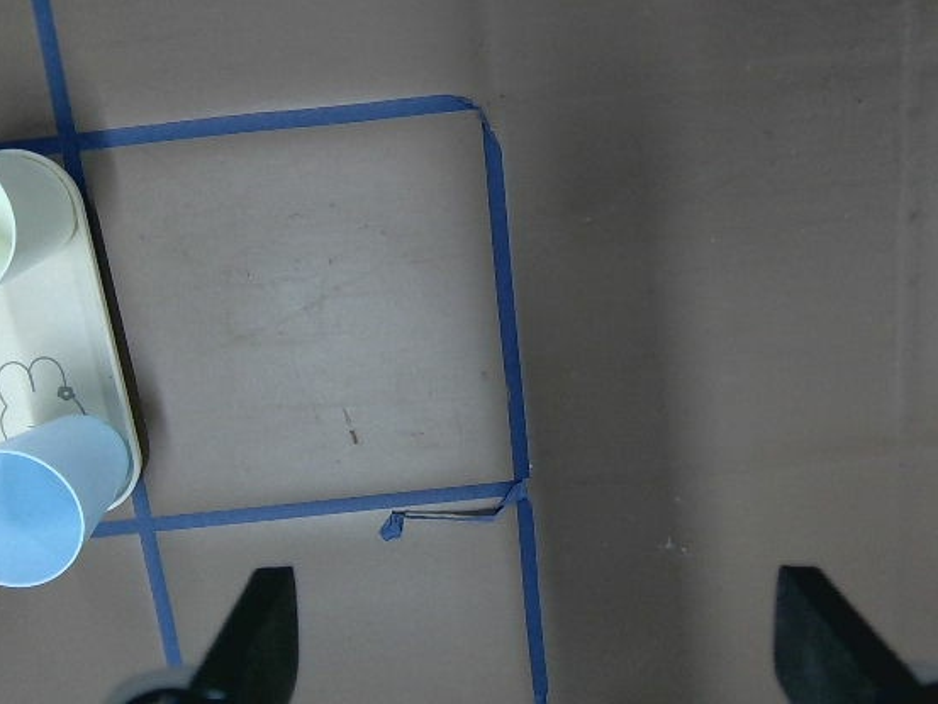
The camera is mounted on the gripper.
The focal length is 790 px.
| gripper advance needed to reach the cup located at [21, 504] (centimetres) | 28.5 |
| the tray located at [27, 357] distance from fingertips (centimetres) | 42.5 |
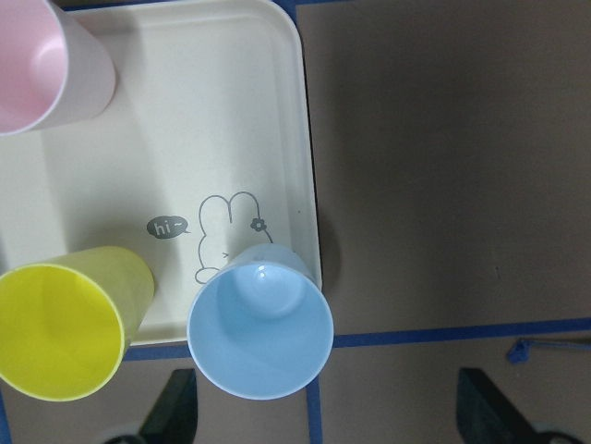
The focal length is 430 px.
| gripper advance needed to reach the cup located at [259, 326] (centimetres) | 12.9 |
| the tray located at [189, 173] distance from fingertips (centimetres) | 18.0 |
